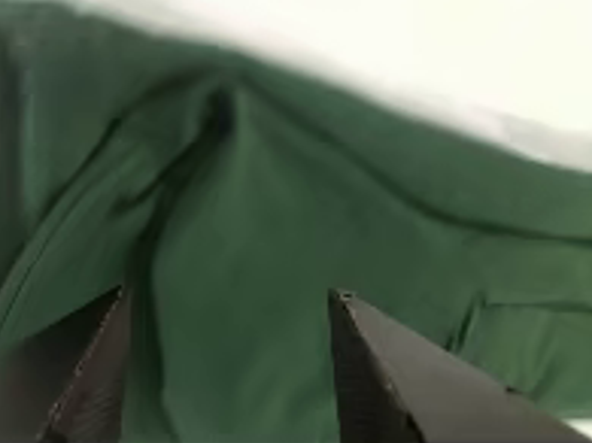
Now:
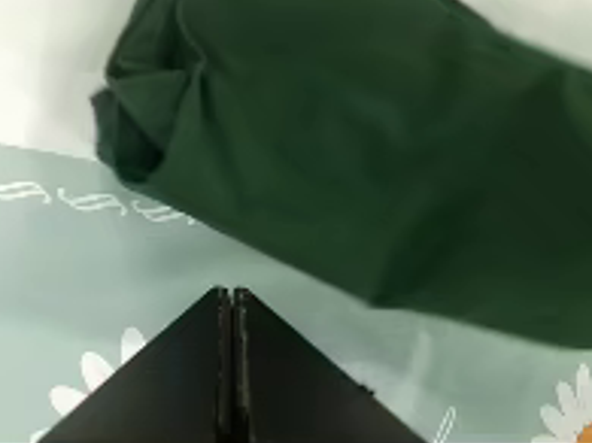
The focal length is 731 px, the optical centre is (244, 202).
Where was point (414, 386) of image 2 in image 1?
out of view
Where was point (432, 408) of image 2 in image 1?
out of view
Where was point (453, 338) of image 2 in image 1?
out of view
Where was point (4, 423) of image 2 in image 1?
out of view
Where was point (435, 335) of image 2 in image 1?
out of view
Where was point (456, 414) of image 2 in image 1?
out of view
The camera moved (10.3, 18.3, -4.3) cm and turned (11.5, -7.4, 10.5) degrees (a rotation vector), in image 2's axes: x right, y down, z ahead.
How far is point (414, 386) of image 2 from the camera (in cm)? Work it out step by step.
In image 1: out of view, so can't triangulate
Depth ≈ 41.5 cm
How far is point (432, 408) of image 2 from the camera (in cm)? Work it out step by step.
In image 1: out of view, so can't triangulate
Depth ≈ 42.1 cm
